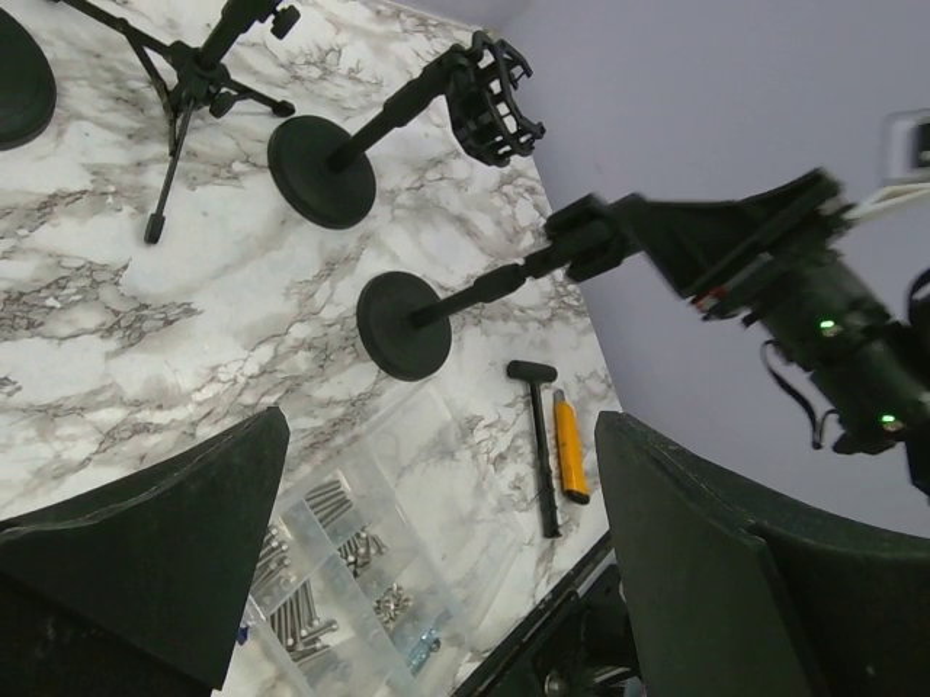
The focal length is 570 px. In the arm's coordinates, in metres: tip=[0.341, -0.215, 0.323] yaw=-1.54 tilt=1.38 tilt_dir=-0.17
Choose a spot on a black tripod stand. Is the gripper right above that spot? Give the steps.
Black tripod stand: pixel (208, 86)
Where the gripper would land: (106, 528)
Error right in the image ≈ -0.022 m, ignoring height (the point only appears right of the landing spot because of the viewpoint)
Error up in the image ≈ 0.295 m
Image right, in the arm's axes = (cos(yaw), sin(yaw)) = (cos(-1.54), sin(-1.54)) = (0.031, -1.000)
Image up, in the arm's axes = (-sin(yaw), cos(yaw)) = (1.000, 0.031)
Move = error right × image right + error up × image up = -0.022 × (0.031, -1.000) + 0.295 × (1.000, 0.031) = (0.294, 0.031) m
Goal = tip + move = (0.341, -0.215) + (0.294, 0.031) = (0.635, -0.184) m
Distance to move = √(0.294² + 0.031²) = 0.296 m
Lined up (within 0.02 m)? 0.296 ≥ 0.02, so no
